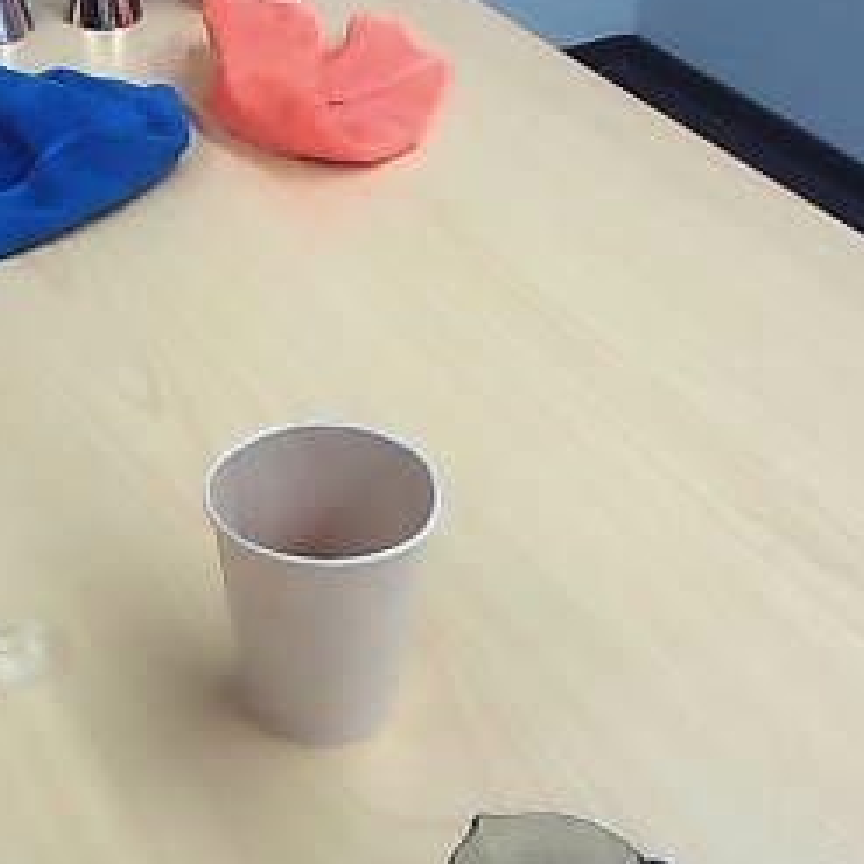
Query: Can I get the width of the cup at column 323, row 505? (Unit: centimeters) Digits only.
Result: 5.9
